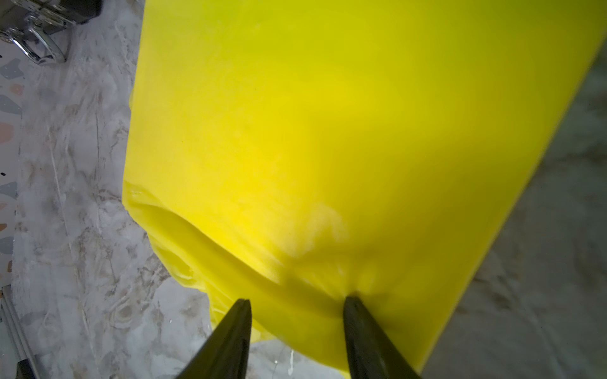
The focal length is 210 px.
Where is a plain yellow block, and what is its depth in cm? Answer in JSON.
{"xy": [340, 135], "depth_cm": 9.0}
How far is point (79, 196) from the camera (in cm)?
25.9
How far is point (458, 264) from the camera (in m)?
0.076
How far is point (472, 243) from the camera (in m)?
0.075
